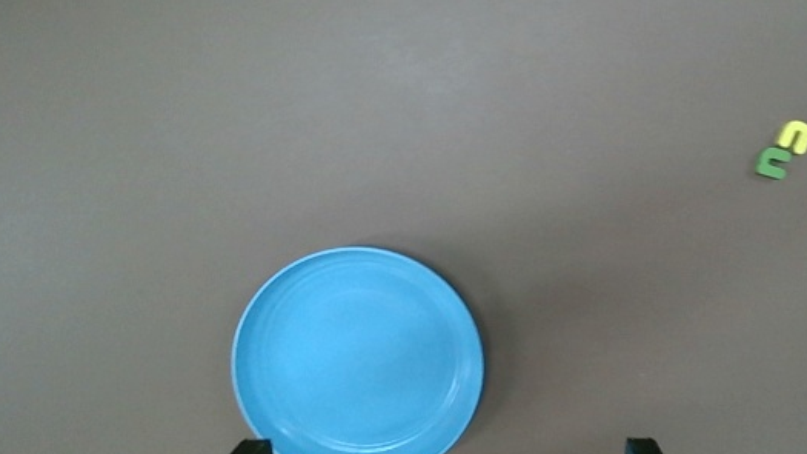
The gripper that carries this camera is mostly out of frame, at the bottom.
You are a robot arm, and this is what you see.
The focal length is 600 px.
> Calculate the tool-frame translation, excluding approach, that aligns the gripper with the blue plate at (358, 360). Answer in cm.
left 9.7cm, then down 7.7cm
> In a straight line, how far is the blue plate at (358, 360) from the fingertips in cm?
34.1cm
